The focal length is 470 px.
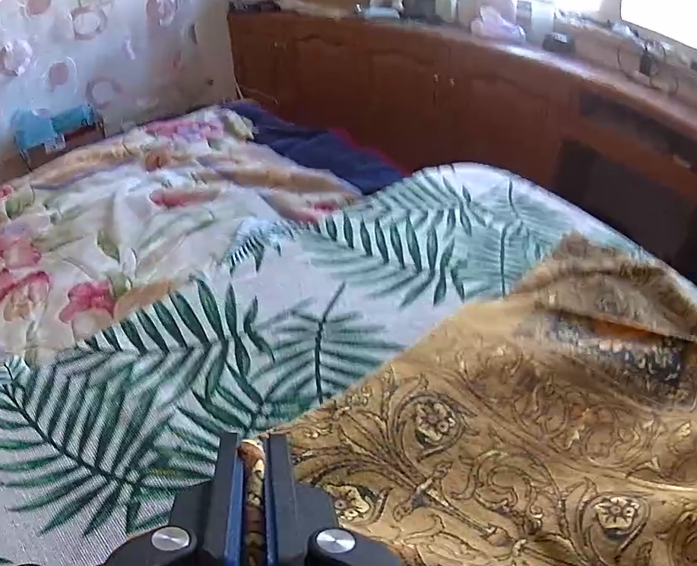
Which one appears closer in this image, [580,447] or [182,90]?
[580,447]

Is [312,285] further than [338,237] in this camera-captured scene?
No

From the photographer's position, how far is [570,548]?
0.398 ft

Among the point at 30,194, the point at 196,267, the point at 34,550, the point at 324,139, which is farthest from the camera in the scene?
the point at 324,139

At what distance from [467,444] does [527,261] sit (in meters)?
0.165

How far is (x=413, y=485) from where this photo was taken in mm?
142

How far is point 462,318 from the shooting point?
0.711 ft

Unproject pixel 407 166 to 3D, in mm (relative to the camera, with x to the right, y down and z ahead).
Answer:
(207, -394, 1568)

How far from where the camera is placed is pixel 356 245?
11.28 inches

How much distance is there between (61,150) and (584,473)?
1642mm

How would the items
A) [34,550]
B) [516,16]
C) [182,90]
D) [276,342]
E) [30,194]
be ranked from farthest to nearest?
1. [182,90]
2. [516,16]
3. [30,194]
4. [276,342]
5. [34,550]

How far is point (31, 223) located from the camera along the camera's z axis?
76.4 cm

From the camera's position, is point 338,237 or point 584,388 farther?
point 338,237

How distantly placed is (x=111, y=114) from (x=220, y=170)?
38.47 inches

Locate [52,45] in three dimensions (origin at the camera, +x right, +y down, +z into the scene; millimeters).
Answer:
(-988, -899, 1283)

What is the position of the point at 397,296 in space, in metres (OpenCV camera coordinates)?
(0.026, 0.007, 0.253)

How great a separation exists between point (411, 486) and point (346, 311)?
114mm

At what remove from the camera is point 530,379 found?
7.39 inches

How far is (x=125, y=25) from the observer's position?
4.727 ft

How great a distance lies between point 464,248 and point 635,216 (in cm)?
123.2

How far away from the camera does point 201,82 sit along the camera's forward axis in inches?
70.96

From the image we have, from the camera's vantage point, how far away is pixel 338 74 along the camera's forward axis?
1571mm

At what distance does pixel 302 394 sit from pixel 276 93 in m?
1.836
